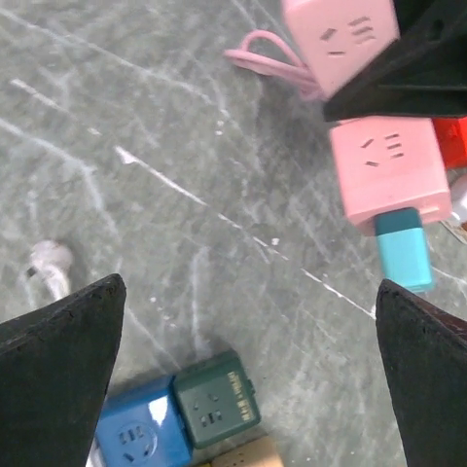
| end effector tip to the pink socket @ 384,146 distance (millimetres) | 140 |
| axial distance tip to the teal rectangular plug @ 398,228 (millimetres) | 75 |
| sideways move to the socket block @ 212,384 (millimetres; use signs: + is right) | -38 |
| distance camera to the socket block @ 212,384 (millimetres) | 331 |
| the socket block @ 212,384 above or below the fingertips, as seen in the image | below |
